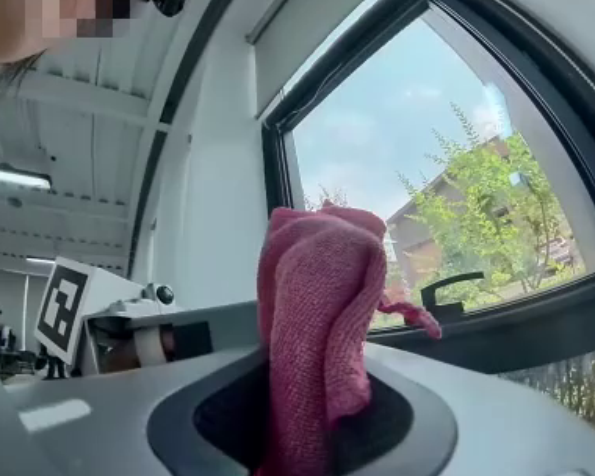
### How do the surface at (154,335) and the surface at (323,403) compare, which is closer to the camera?
A) the surface at (323,403)
B) the surface at (154,335)
A

### How do the surface at (473,385) and the surface at (326,198) compare, which is closer to the camera?
A) the surface at (326,198)
B) the surface at (473,385)
B

### how far between the surface at (473,385) and the surface at (154,335)
A) 0.10 metres
B) 0.19 metres
B

### Checking: how far is the surface at (306,337) from my camera right now?
A) 0.08 metres
B) 0.12 metres
C) 0.05 metres
A

